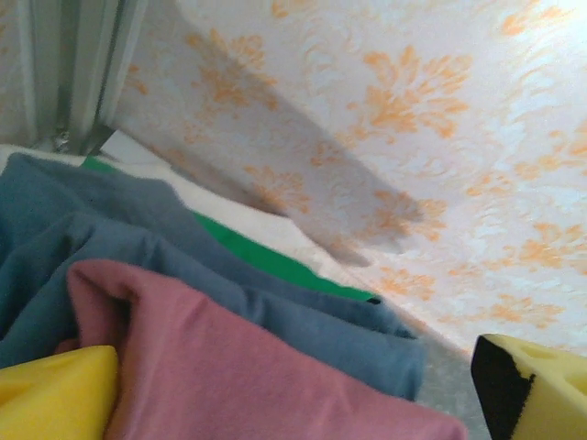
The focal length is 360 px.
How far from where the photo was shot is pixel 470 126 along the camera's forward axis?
173 mm

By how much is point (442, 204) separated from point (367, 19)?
0.122 meters

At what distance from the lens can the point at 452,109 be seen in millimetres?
170

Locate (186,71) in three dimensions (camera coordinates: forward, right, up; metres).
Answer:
(0.206, -0.059, 0.086)

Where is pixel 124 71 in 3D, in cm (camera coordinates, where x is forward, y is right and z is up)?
(21.9, -10.1, 9.2)

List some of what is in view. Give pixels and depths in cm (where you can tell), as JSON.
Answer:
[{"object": "metal frame post", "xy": [78, 73], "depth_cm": 19.8}, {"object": "blue shirt", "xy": [183, 266]}, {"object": "maroon shirt", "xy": [229, 366]}, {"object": "green cloth", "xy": [266, 258], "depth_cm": 21.6}]

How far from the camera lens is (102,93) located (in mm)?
223

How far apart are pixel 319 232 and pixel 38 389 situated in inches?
9.46

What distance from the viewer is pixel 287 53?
17.5 cm

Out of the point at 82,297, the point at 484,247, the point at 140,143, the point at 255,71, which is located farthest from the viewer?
the point at 140,143

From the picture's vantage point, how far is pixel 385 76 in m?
0.168

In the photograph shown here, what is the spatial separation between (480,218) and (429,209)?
0.030 metres

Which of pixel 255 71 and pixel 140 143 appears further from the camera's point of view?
pixel 140 143

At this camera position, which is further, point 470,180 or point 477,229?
point 477,229

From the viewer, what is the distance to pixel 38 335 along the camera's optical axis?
0.348 feet

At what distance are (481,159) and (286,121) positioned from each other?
4.26 inches

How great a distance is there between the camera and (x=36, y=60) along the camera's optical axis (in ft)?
0.591

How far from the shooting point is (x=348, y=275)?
0.323 metres
